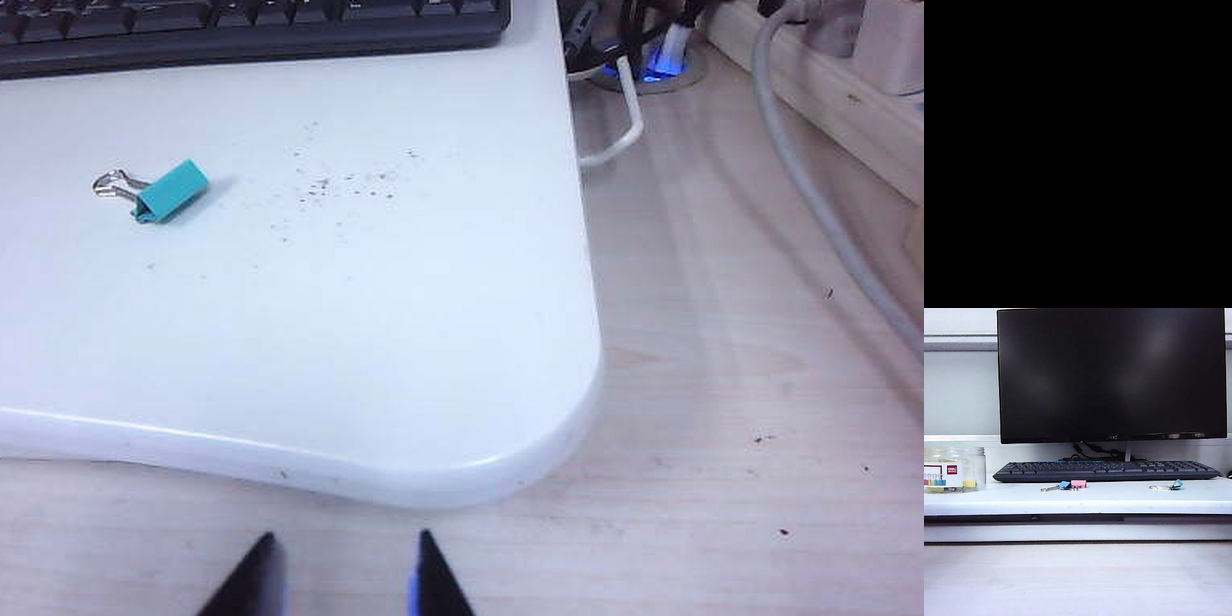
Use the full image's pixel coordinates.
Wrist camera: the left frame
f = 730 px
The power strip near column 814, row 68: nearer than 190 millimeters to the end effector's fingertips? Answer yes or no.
no

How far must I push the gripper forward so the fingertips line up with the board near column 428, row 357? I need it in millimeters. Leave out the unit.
101

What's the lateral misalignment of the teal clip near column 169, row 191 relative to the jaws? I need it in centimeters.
8.7 left

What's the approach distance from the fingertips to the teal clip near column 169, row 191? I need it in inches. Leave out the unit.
6.9

